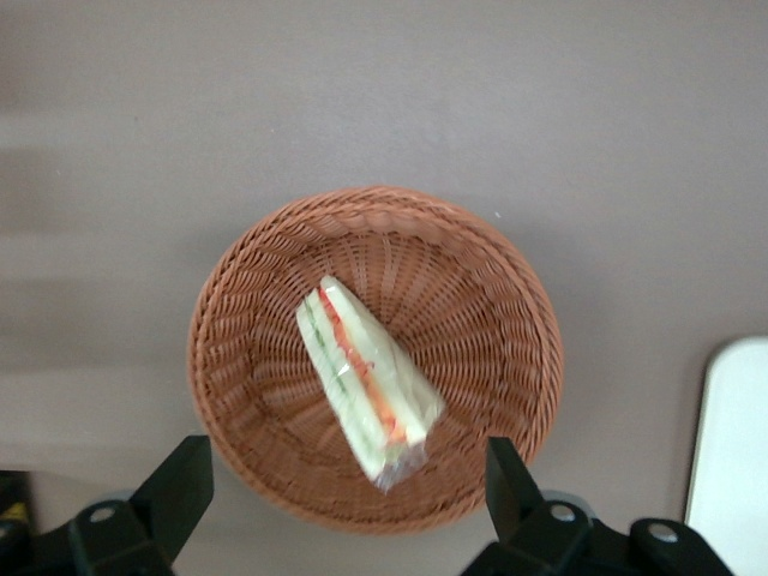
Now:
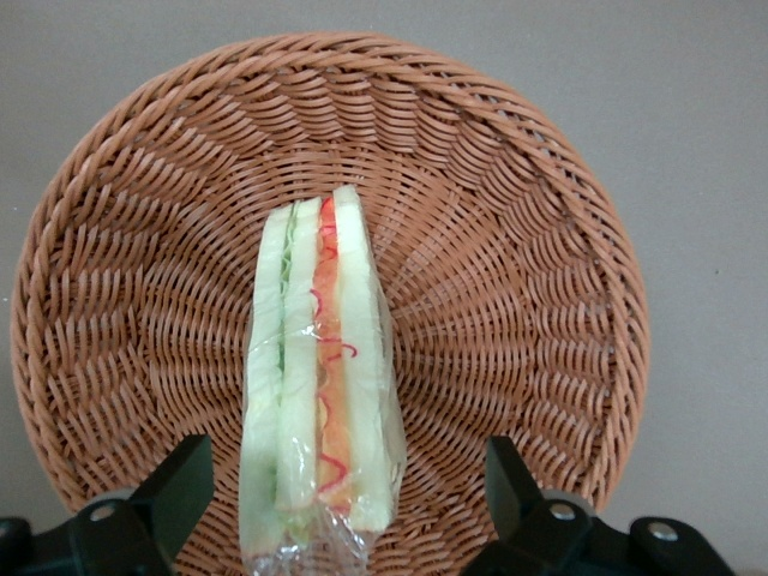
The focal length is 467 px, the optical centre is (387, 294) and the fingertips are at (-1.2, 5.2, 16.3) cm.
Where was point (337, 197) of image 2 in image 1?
[324, 285]
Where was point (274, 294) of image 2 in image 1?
[322, 357]
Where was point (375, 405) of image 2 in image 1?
[394, 384]
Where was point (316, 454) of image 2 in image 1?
[379, 421]
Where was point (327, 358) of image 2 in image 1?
[361, 375]
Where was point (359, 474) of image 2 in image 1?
[401, 419]
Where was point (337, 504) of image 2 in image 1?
[399, 437]
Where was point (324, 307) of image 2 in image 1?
[347, 350]
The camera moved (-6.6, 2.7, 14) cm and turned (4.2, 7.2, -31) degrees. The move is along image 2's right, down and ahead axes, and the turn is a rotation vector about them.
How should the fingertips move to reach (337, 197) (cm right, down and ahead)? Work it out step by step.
In image 1: (324, 285)
Lens distortion: small
With the camera's turn undone = (324, 285) rotated by (-4.2, -7.2, 31) degrees = (271, 270)
Disparity in y = 270 - 197 = 73 px
Pixels from centre = 270 - 294 = -24 px
Depth = (focal length · move down - pixels from centre · move ahead) / disparity = (467 · 2.7 - (-24) · 14) / 73 = (1260.9 - (-336)) / 73 = 1596.9 / 73 = 21.9 cm
Right of the camera = (x - centre x) · depth / focal length = (337 - 387) · 21.9 / 467 = -2.3 cm
Down from the camera = (y - centre y) · depth / focal length = (197 - 294) · 21.9 / 467 = -4.5 cm
Offset = (right, down, depth) - fingertips = (-2.3, -4.5, 21.9) - (-1.2, 5.2, 16.3) = (-1.1, -9.7, 5.6) cm
Would closing now pinch that exact spot? no
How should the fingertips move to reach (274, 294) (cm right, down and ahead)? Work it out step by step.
In image 1: (322, 357)
Lens distortion: small
With the camera's turn undone = (322, 357) rotated by (-4.2, -7.2, 31) degrees = (229, 333)
Disparity in x = 229 - 274 = -45 px
Pixels from centre = 229 - 387 = -158 px
Depth = (focal length · move right - pixels from centre · move ahead) / disparity = (467 · (-6.6) - (-158) · 14) / (-45) = (-3082.2 - (-2212)) / (-45) = -870.2 / (-45) = 19.3 cm
Right of the camera = (x - centre x) · depth / focal length = (274 - 387) · 19.3 / 467 = -4.7 cm
Down from the camera = (y - centre y) · depth / focal length = (294 - 294) · 19.3 / 467 = 0.0 cm
Offset = (right, down, depth) - fingertips = (-4.7, 0.0, 19.3) - (-1.2, 5.2, 16.3) = (-3.5, -5.2, 3.0) cm
Would closing now pinch that exact spot? no
